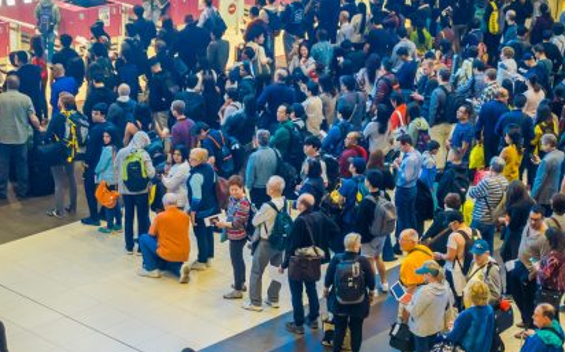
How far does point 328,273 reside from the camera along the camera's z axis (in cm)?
1238

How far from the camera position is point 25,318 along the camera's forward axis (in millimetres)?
12830

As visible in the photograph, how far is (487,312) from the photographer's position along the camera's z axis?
1070 centimetres

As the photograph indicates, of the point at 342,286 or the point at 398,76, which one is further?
the point at 398,76

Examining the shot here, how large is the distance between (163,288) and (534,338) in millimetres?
4733

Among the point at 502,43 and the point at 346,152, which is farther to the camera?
the point at 502,43

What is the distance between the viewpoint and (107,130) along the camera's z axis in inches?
569

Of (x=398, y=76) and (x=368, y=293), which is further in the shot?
(x=398, y=76)

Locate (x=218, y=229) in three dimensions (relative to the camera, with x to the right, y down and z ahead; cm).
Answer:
(-75, 63, 1537)

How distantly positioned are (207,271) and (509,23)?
10.3 metres

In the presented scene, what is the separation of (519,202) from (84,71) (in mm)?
7295

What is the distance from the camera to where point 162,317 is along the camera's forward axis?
13049 millimetres

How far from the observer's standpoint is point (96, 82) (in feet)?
54.1

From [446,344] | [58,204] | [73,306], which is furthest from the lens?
[58,204]

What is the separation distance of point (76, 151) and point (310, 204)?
3997mm

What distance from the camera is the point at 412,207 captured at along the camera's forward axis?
14.5 m

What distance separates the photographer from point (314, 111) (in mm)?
16728

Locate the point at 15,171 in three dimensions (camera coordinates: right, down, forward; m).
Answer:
(-3.29, -0.05, 16.13)

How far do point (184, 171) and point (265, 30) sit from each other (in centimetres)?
771

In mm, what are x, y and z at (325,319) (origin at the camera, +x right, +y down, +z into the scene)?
(416, 1387, 12548)

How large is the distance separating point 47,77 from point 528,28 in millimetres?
9496

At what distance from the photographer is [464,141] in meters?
15.7

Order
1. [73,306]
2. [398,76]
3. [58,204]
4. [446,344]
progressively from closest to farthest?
[446,344]
[73,306]
[58,204]
[398,76]
